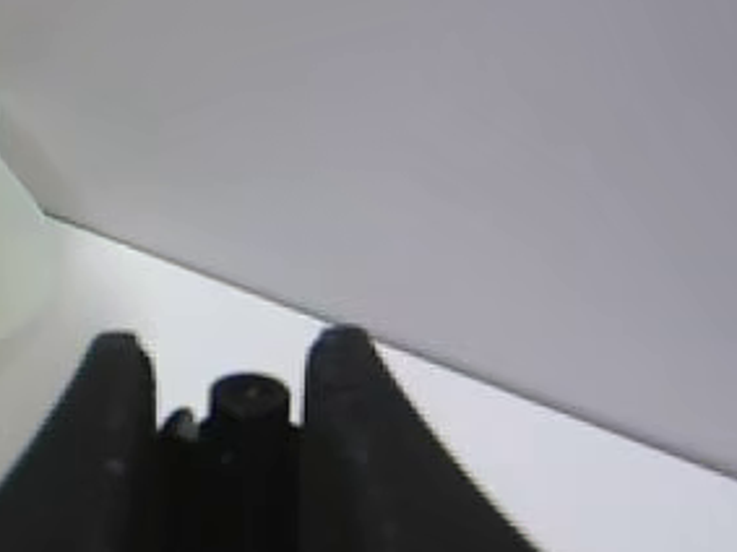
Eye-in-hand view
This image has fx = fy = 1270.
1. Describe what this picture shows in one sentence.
Two dark gripper fingers with a dark round-topped part between them are seen against plain pale surfaces, with a thin dark line running diagonally across the view.
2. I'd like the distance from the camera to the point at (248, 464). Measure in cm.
Approx. 11.3 centimetres.
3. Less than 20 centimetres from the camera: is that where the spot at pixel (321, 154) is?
No.
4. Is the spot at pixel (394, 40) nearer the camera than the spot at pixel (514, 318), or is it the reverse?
The spot at pixel (394, 40).
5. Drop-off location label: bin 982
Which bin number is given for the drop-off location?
The drop-off location is bin 982.
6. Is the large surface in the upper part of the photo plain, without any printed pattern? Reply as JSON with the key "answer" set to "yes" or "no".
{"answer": "yes"}
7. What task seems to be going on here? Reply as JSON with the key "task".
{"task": "unclear; no object being handled can be made out"}
